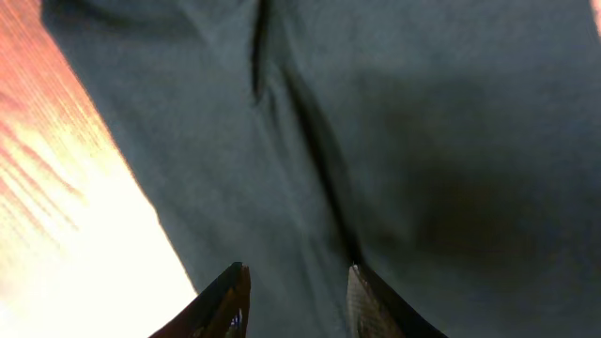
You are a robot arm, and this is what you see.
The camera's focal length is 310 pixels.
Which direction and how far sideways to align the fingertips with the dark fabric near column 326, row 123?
0.5 inches to the right.
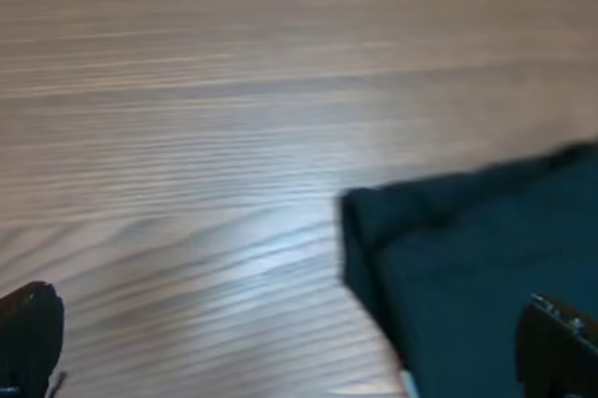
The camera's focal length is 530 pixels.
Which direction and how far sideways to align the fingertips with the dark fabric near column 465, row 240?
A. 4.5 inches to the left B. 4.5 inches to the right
B. 4.5 inches to the right
